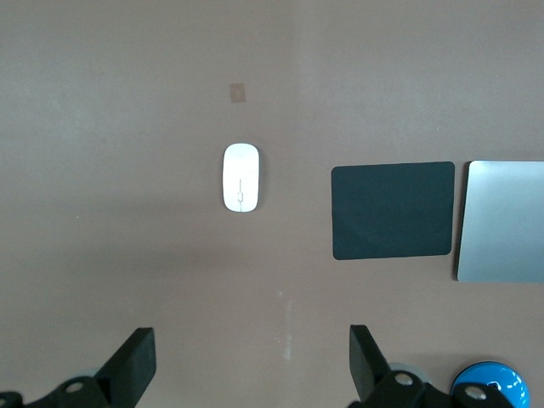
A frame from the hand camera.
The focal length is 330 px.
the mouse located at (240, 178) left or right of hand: Left.
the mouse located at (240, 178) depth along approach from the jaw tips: 384 mm.
